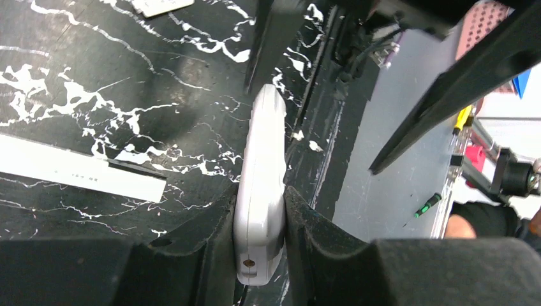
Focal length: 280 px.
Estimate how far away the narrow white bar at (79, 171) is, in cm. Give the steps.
Actual span ≈ 2.5 cm
Edge pixels: (77, 186), (83, 155)
Span in pixels = √((83 − 77)² + (186 − 155)²) = 32 px
Depth = focal length × actual span ÷ span in pixels = 280 × 2.5 ÷ 32 = 21.9 cm
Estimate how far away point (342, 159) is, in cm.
44.3
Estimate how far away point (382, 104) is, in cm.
49.3
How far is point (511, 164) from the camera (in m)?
0.830
